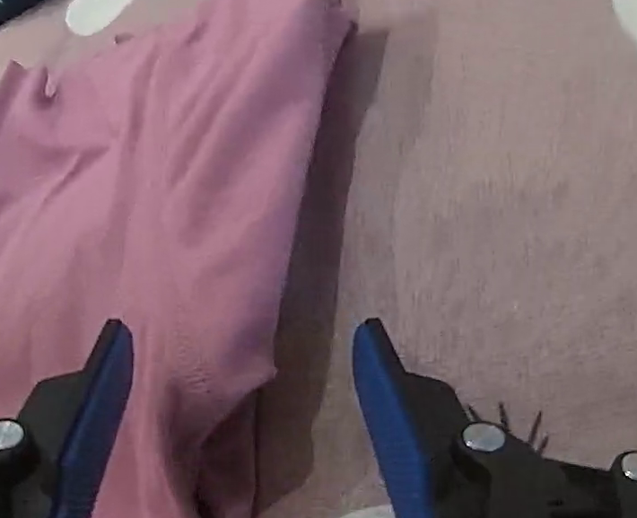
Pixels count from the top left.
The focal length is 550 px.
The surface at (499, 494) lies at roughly 2.8in from the camera.
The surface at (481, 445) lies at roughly 3.2in from the camera.
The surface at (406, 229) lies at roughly 5.6in from the camera.
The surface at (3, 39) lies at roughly 15.1in from the camera.
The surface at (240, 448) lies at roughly 5.3in from the camera.
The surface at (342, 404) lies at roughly 5.1in from the camera.
